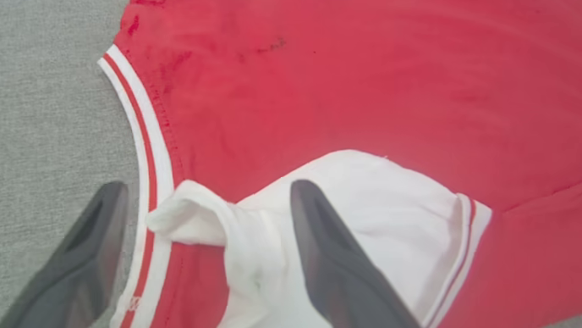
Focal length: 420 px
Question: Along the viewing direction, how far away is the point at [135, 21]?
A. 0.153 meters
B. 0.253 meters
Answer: B.

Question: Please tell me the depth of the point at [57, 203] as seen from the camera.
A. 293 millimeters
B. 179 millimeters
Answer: B.

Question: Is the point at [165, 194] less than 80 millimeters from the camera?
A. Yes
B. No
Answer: B.

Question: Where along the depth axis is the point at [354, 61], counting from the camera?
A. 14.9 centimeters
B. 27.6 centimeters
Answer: B.

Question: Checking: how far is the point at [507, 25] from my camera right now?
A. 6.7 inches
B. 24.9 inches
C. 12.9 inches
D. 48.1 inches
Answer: C.

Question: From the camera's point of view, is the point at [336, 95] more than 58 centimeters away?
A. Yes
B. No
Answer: B.

